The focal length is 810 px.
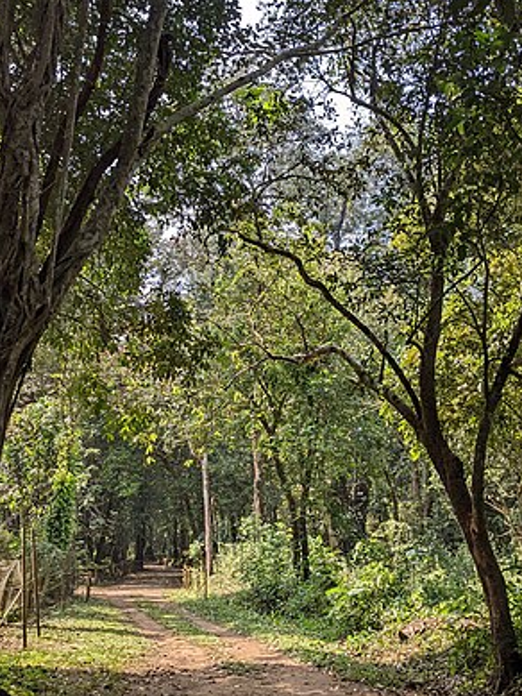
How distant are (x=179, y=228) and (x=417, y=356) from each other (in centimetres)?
375

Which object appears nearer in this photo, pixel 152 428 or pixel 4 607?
pixel 152 428

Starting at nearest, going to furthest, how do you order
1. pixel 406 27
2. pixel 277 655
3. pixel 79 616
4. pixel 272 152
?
pixel 406 27 → pixel 272 152 → pixel 277 655 → pixel 79 616

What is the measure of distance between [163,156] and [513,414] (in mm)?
6088

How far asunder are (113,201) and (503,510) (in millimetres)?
14535

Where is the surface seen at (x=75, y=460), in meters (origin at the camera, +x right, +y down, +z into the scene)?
(-4.58, 2.77, 20.20)

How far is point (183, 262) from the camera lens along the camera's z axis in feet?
64.8

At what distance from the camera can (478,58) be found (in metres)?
4.75

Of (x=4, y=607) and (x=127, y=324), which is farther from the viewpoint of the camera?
(x=4, y=607)

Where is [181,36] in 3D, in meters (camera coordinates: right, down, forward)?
(-0.77, -3.00, 7.68)

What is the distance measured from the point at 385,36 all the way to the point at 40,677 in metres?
7.73

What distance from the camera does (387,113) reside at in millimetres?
8428

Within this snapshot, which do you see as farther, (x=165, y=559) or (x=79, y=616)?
(x=165, y=559)

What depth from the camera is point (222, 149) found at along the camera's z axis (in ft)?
28.8

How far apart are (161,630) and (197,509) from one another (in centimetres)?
2445

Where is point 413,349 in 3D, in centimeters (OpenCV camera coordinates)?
(206, 2, 1100)

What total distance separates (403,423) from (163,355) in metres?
4.68

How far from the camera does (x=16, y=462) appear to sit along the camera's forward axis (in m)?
17.1

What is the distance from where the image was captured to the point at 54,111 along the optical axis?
24.8 ft

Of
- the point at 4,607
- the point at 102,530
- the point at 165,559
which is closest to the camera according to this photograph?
the point at 4,607

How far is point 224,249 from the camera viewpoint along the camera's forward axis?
8531 mm

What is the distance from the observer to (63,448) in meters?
17.6

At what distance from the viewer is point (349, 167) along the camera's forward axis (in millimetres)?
9203
